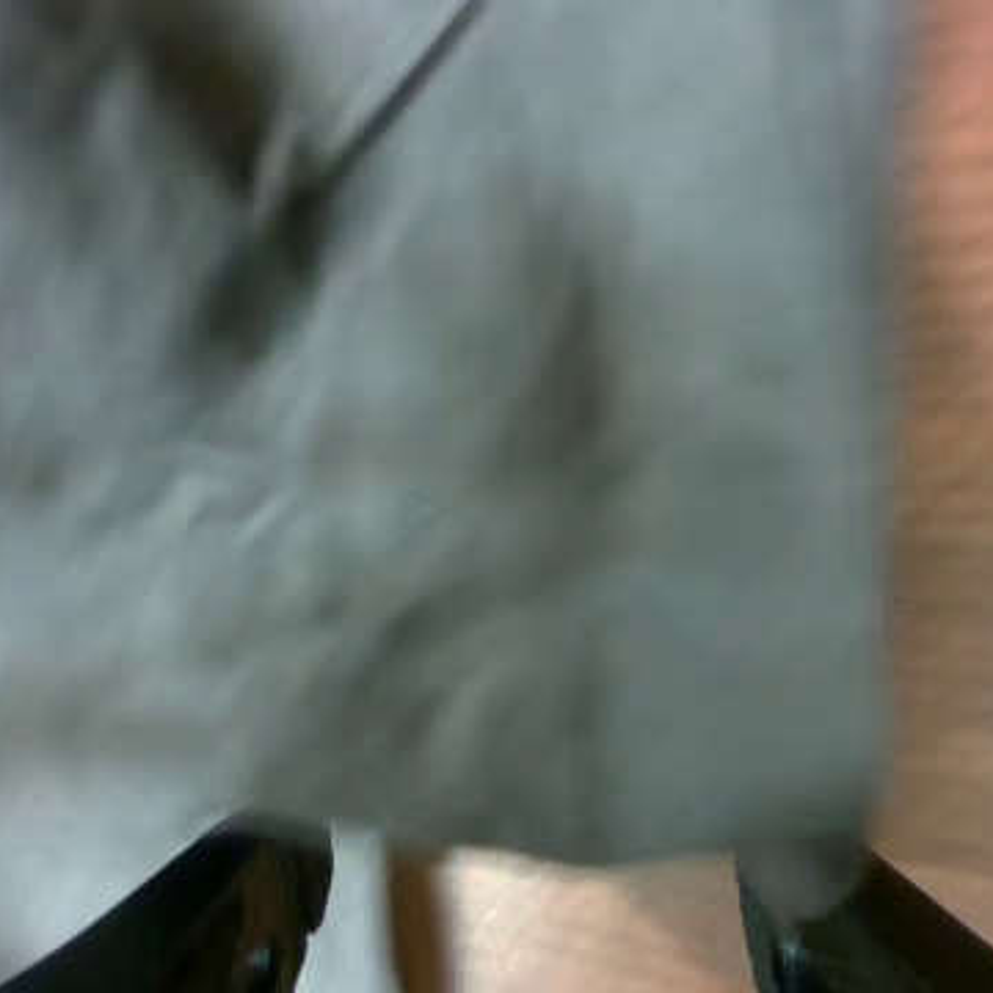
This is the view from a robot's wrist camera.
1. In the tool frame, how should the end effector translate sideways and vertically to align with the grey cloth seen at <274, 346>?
left by 1.2in; up by 1.7in
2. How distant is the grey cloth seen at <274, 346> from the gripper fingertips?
2.5in
